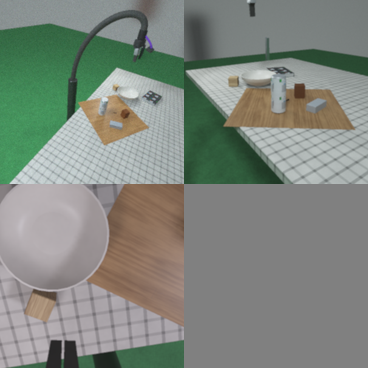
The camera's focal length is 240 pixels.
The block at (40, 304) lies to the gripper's left.
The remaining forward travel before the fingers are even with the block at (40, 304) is 28.1cm.
